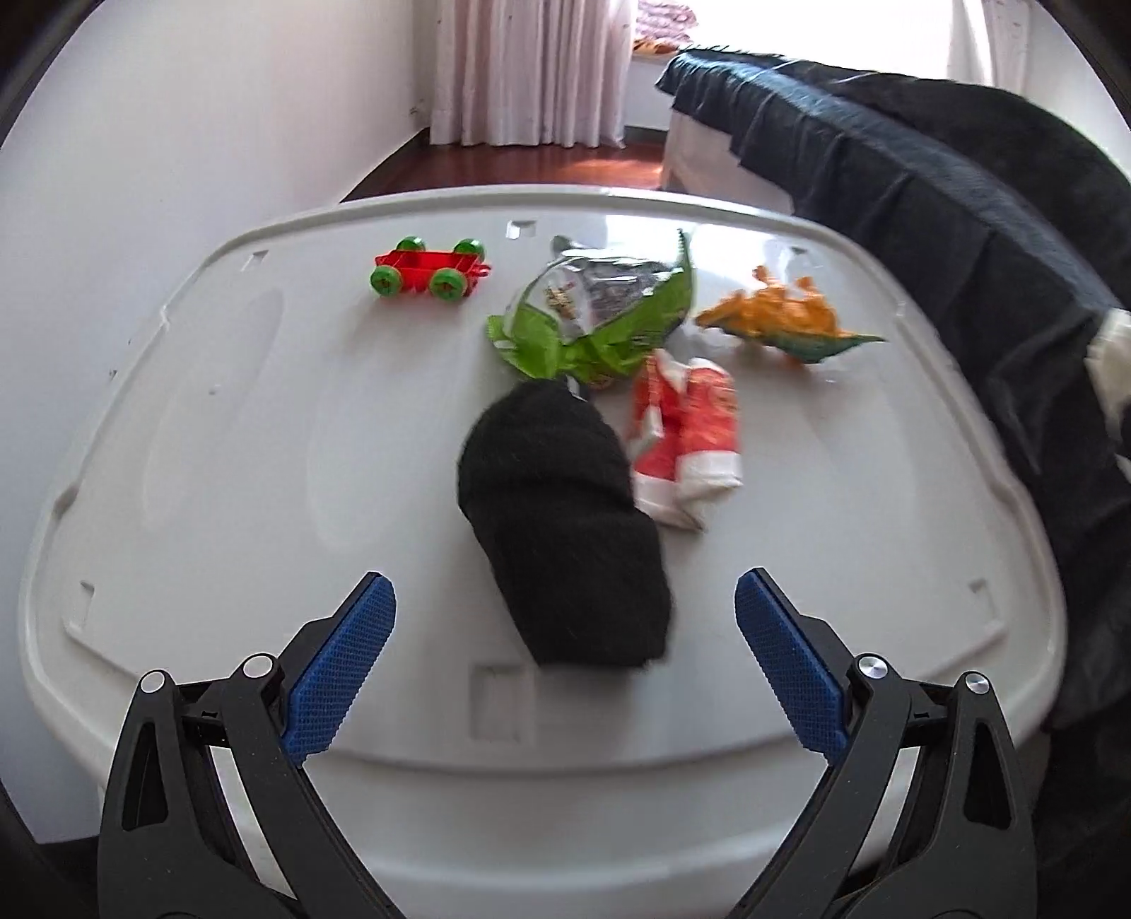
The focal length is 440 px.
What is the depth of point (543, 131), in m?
1.454
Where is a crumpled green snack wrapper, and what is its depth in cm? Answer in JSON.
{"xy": [601, 312], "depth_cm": 17.7}
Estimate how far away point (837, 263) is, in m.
0.299
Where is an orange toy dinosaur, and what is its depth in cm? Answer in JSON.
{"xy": [784, 319], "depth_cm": 19.3}
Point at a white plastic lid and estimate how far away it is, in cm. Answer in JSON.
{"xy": [211, 439], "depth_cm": 16.5}
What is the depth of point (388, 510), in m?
0.153
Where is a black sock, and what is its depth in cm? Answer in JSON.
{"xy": [565, 531], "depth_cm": 10.5}
